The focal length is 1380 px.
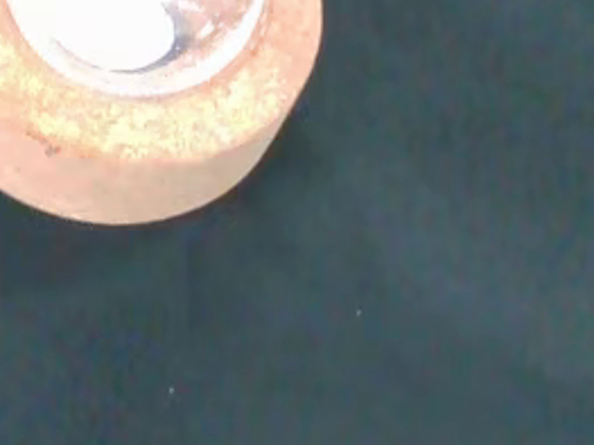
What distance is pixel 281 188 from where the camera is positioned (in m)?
0.291

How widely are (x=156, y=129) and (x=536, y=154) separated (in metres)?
0.101

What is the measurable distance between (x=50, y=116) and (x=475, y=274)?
100 mm

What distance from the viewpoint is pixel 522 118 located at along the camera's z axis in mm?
318

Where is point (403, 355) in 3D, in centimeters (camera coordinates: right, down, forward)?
(2.2, 2.7, 28.5)

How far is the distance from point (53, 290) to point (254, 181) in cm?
4.8

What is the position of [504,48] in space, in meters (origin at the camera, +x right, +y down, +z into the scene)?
(0.049, -0.041, 0.324)

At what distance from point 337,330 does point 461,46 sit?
8.0 centimetres

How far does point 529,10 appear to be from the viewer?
0.331m

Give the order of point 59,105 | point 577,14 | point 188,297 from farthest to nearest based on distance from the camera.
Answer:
point 577,14, point 188,297, point 59,105

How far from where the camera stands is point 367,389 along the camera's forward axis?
279mm

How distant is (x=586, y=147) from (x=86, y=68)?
0.125 meters

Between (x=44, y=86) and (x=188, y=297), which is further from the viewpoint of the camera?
(x=188, y=297)

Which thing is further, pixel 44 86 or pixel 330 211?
pixel 330 211

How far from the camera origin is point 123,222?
0.276 metres

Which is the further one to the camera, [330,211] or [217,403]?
[330,211]

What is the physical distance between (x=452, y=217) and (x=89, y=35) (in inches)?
3.64

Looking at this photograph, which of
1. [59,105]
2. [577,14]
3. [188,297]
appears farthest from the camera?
[577,14]

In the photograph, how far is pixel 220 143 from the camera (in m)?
0.258

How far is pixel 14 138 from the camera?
0.825 ft

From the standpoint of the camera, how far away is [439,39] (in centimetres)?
31.9

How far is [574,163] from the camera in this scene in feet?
1.040

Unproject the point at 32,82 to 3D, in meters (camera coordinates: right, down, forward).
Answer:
(-0.048, -0.025, 0.251)
